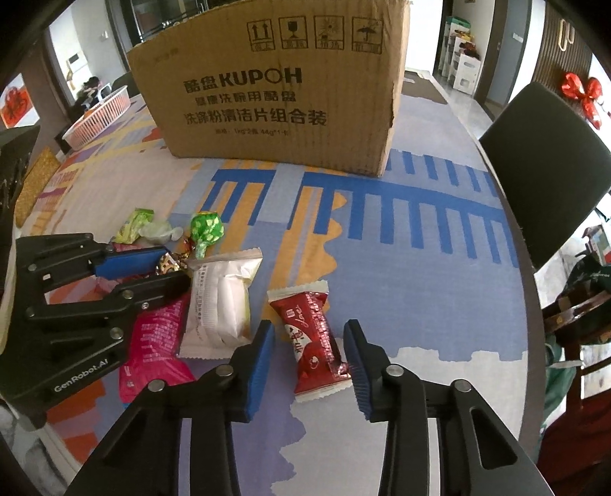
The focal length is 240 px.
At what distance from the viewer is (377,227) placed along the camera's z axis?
0.16m

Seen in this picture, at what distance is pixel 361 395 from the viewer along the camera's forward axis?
78mm

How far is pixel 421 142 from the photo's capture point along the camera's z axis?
207mm

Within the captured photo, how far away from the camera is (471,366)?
0.357 feet

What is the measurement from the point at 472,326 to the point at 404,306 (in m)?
0.05

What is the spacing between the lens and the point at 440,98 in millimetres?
279

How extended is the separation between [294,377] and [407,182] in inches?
6.69

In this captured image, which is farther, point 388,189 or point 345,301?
point 388,189

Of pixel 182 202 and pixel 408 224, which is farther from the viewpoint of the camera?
pixel 182 202

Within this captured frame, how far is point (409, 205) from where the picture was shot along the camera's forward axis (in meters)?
0.17

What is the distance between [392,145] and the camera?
0.20 m

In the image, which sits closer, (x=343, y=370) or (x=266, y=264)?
(x=343, y=370)

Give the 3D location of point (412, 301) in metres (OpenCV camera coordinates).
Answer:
(0.063, 0.023, 0.132)

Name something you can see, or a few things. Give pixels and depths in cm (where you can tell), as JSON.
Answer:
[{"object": "pink basket", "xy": [99, 116]}, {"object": "white packet", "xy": [222, 301], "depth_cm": 11.2}, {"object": "dark chair", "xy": [546, 164]}, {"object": "red snack packet", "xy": [311, 336], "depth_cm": 11.0}, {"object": "pink packet", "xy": [157, 336], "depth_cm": 10.6}, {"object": "colourful patterned cloth", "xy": [401, 267], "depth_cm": 14.3}]

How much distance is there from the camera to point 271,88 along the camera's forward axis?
0.413 feet

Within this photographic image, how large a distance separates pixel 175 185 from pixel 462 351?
0.899 ft

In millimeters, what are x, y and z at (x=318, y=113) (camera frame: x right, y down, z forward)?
(6, -103, 138)

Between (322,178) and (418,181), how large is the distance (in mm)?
83
